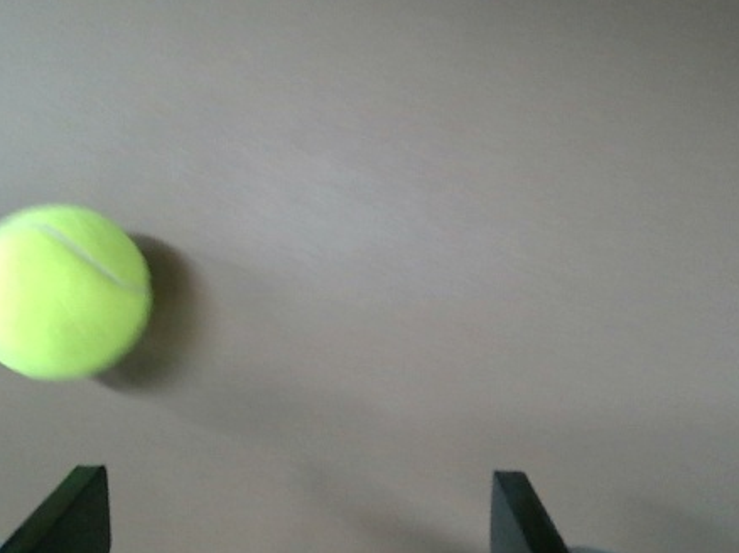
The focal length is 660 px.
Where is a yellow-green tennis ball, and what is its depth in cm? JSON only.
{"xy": [58, 297], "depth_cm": 22.6}
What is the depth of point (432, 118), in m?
0.245
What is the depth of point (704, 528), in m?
0.207
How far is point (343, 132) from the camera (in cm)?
25.4
